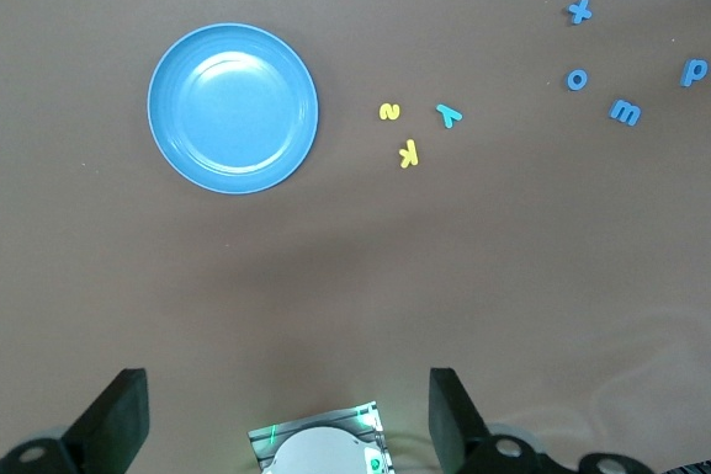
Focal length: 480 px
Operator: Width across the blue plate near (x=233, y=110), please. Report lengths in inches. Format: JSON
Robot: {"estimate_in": 7.7}
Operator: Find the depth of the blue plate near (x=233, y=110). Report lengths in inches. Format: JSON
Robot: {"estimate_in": 22.6}
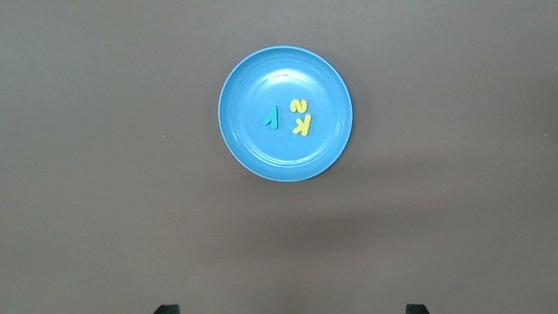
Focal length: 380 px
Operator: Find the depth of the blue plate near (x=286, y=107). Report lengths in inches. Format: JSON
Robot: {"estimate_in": 22.6}
